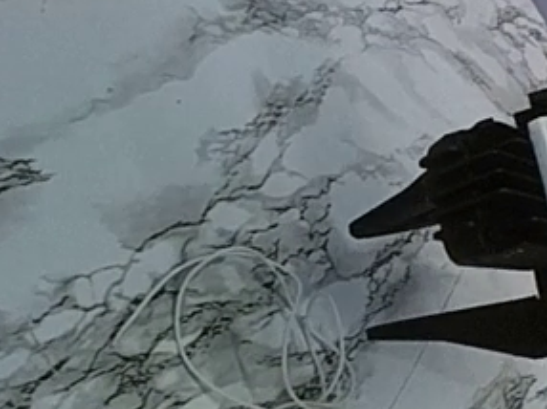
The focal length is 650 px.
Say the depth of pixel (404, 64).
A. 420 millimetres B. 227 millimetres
A. 420 millimetres
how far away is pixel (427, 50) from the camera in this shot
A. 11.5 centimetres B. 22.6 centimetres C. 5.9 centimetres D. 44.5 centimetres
D. 44.5 centimetres
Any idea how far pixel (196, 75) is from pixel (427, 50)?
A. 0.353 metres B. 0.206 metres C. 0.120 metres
B. 0.206 metres
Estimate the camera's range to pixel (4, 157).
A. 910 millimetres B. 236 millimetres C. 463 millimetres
B. 236 millimetres
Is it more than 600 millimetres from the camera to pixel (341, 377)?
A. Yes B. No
B. No
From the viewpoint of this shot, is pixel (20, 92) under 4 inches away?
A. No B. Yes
A. No
